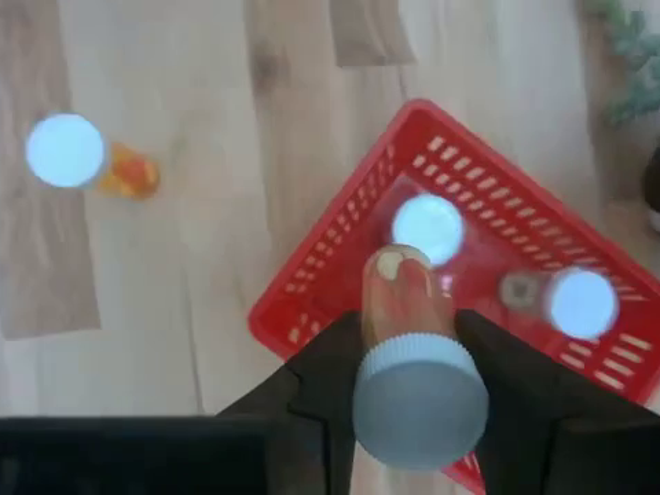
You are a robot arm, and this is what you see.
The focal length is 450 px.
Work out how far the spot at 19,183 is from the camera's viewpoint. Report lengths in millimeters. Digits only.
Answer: 228
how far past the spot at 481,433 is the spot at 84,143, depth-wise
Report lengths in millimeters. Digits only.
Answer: 92
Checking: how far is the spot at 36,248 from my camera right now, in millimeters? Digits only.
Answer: 228
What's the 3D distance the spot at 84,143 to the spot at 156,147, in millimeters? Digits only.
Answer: 62
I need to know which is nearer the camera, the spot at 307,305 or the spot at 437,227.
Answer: spot at 437,227
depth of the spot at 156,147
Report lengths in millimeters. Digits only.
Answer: 228
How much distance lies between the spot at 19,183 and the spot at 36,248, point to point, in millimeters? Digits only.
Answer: 32
